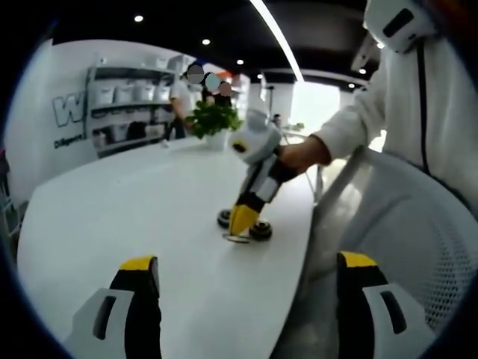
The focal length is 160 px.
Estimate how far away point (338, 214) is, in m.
0.277
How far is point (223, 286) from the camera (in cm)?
17.2
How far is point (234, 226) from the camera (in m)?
0.225
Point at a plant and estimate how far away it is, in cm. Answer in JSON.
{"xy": [210, 119], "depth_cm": 83.8}
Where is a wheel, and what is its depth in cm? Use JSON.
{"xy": [261, 232], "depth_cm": 25.7}
